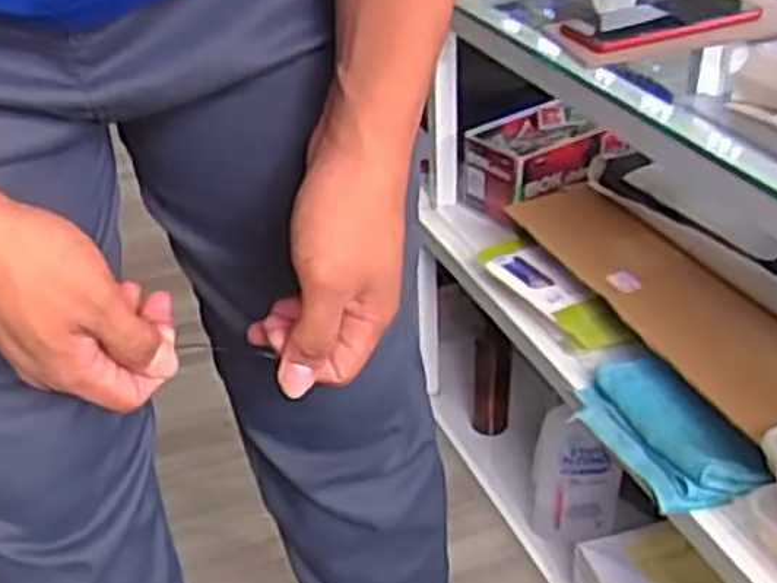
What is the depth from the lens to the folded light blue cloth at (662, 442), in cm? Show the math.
Edges: (596, 365), (732, 501)
Real size parallel to the image plane ≈ 15.9 cm
Size in pixels = √((732 - 596)² + (501 - 365)²) = 192 px
Focal length ≈ 950 px
Distance from the camera = focal length × real size / size in pixels = 950 × 15.9 / 192 = 78.7 cm
